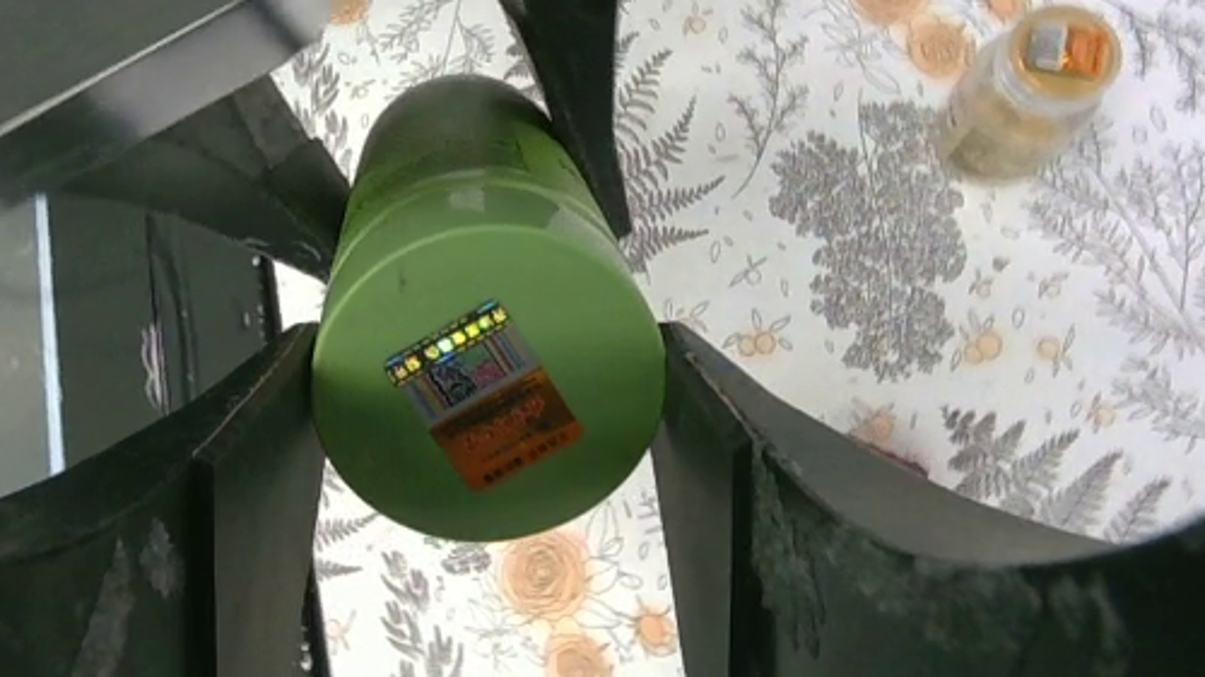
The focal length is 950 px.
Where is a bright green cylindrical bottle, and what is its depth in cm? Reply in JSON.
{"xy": [488, 355], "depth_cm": 12.9}
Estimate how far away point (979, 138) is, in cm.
38.9
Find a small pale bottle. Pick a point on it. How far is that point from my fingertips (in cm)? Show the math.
Where the fingertips would meet: pixel (482, 350), depth: about 14.9 cm
Small pale bottle: pixel (1032, 85), depth: about 34.6 cm
Ahead = object depth - fingertip depth = 34.6 - 14.9 = 19.7 cm
Right of the fingertips: about 20.1 cm
Down from the fingertips: about -7.2 cm
Distance = sqrt(ahead^2 + right^2 + down^2) = sqrt(19.7^2 + 20.1^2 + (-7.2)^2) = 29.1 cm
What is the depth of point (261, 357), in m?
0.12
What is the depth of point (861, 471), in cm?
8.7
